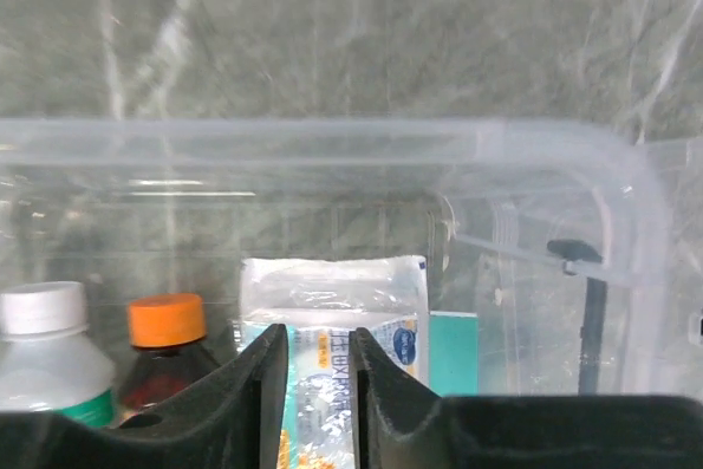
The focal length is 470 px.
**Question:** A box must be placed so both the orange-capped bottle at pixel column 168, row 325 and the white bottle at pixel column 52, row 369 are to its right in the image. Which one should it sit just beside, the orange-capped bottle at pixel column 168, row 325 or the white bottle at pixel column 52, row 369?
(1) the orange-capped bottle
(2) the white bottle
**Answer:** (2) the white bottle

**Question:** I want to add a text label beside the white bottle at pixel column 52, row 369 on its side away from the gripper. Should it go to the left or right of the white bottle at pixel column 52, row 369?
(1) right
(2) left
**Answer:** (2) left

